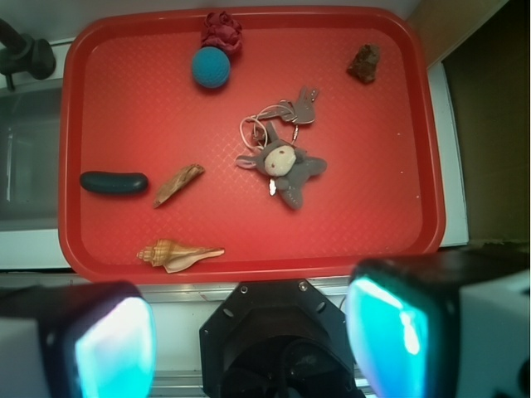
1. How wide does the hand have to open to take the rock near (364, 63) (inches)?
~1.1 inches
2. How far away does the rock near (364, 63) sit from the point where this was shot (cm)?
~29.0 centimetres
